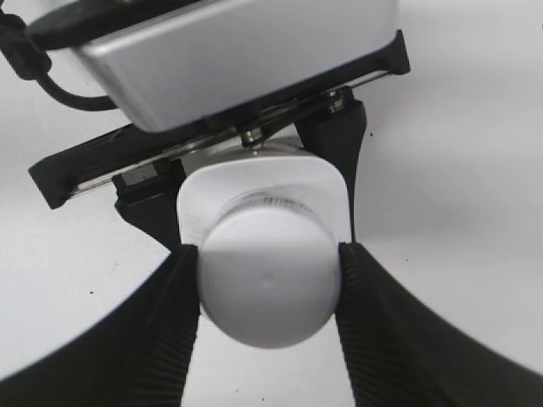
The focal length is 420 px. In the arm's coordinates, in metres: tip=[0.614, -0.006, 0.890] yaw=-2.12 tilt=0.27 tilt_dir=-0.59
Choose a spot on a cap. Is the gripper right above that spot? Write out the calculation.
Cap: at (265, 284)
Spot straight below the gripper: (269, 274)
Offset right in the picture: about -0.001 m
Offset up in the picture: about 0.002 m
Picture right, in the arm's axes = (cos(yaw), sin(yaw)) = (cos(-2.12), sin(-2.12)) = (-0.522, -0.853)
Picture up, in the arm's axes = (-sin(yaw), cos(yaw)) = (0.853, -0.522)
Move = offset right * picture right + offset up * picture up = -0.001 * (-0.522, -0.853) + 0.002 * (0.853, -0.522) = (0.002, 0.000) m
Goal = tip + move = (0.614, -0.006) + (0.002, 0.000) = (0.616, -0.006) m
Distance to move = sqrt(0.002^2 + 0.000^2) = 0.002 m
Lined up (within 0.02 m)? 0.002 < 0.02, so yes
